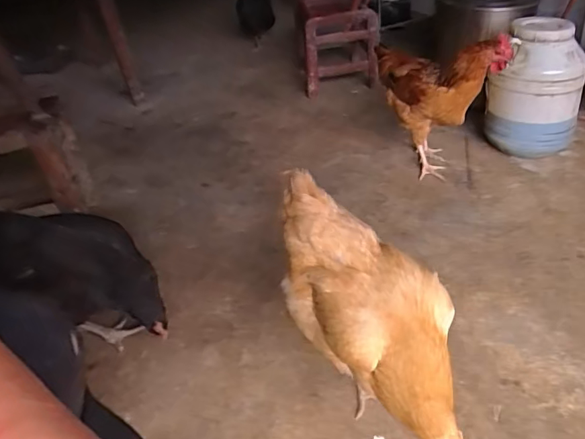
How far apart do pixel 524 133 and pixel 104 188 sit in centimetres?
116.2

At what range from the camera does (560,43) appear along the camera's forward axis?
1.05 m

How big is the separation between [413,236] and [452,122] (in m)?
0.30

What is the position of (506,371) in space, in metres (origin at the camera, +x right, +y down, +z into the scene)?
(0.352, 0.249, 0.754)

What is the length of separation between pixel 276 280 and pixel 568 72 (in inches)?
34.34

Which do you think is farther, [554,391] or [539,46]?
[539,46]

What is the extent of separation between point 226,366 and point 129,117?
1.29 m

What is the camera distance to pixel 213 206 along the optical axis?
4.150ft

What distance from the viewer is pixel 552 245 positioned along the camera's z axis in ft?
3.11

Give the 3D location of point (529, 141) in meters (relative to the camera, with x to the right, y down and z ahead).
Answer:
(0.641, -0.207, 1.168)

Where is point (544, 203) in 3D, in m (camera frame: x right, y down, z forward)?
(0.616, -0.038, 1.066)

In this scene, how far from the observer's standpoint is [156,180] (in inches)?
57.20

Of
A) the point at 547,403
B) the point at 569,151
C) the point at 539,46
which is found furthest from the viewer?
the point at 569,151

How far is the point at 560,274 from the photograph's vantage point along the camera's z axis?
883 mm

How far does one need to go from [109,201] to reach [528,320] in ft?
3.56

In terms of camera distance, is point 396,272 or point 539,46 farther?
point 539,46

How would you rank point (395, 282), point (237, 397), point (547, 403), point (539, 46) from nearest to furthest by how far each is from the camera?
point (395, 282), point (547, 403), point (237, 397), point (539, 46)

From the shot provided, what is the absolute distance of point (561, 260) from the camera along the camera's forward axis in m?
0.91

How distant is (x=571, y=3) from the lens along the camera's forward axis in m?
1.44

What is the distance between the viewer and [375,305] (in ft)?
1.90

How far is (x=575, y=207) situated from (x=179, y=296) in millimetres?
913

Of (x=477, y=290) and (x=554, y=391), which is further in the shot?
(x=477, y=290)

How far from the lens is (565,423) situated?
672mm
